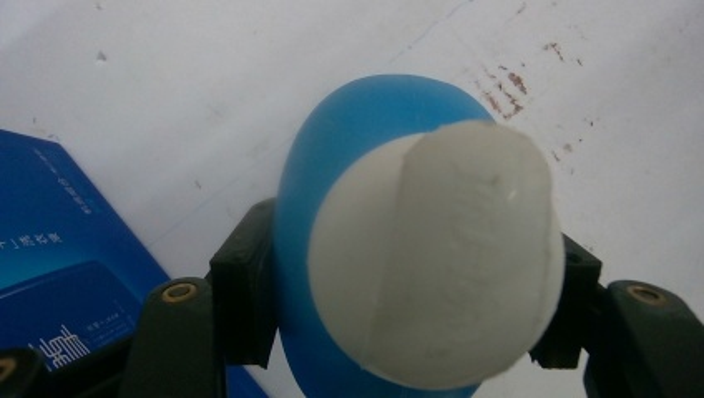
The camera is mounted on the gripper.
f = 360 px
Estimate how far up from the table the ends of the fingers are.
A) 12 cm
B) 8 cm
A
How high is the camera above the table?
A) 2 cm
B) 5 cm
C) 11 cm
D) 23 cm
D
